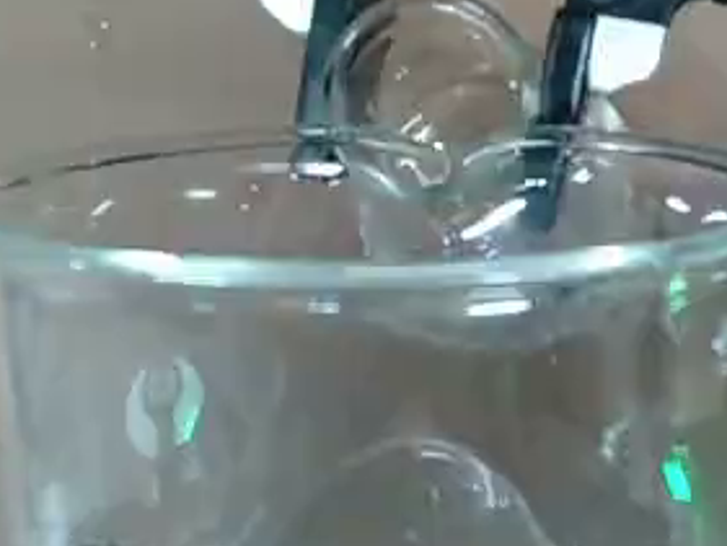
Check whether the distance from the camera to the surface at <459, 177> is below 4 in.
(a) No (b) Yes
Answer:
(a)
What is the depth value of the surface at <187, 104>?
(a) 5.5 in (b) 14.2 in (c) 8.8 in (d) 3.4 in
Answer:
(b)
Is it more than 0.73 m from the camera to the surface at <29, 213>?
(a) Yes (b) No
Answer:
(b)
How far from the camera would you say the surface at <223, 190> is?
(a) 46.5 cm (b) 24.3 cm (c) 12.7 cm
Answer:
(b)
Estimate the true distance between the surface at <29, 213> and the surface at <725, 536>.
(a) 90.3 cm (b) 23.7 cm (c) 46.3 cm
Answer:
(b)
